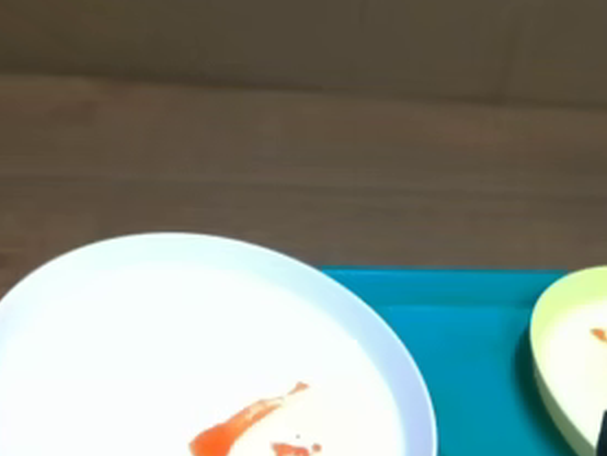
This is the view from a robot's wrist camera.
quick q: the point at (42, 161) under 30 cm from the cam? No.
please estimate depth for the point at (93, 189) About 44.8 cm.
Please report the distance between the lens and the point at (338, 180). About 49.8 cm.
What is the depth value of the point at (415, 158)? About 54.3 cm.
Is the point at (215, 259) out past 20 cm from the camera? Yes.
